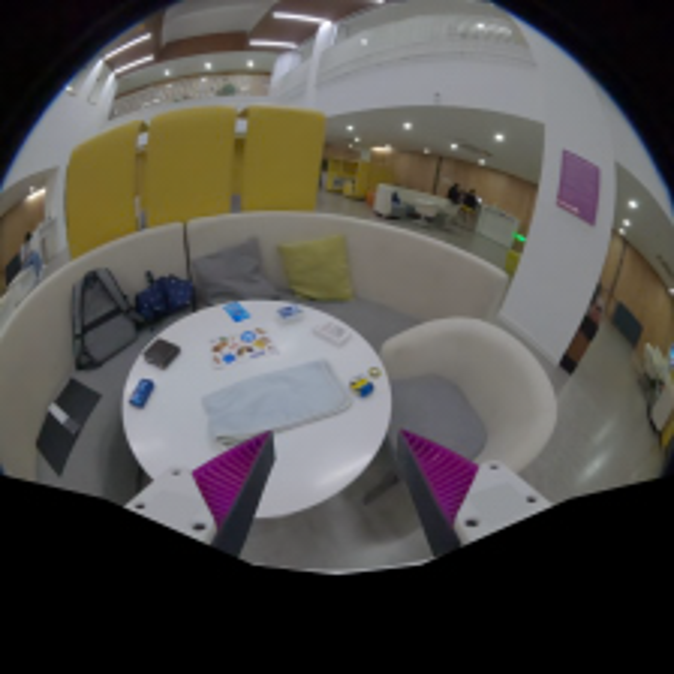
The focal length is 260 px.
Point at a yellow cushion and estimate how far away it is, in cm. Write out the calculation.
Location: (314, 266)
Edge pixels: (287, 278), (346, 266)
Size in the image = √((346 − 287)² + (278 − 266)²) = 60 px
Physical size ≈ 36.3 cm
Depth = focal length × physical size / size in the image = 260 × 36.3 / 60 = 157.3 cm
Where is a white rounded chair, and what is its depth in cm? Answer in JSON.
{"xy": [467, 377], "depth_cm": 102.1}
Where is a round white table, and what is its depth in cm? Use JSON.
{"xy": [188, 446], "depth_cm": 50.7}
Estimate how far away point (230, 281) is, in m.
1.357
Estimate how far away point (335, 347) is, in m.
0.868
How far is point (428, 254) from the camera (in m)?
1.392
